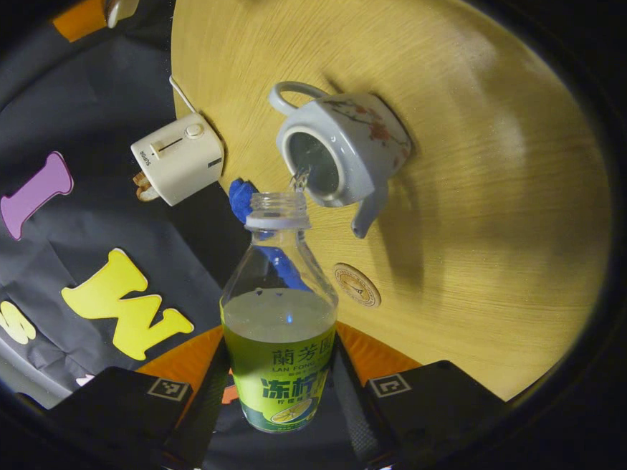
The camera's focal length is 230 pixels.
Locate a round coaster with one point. (356, 284)
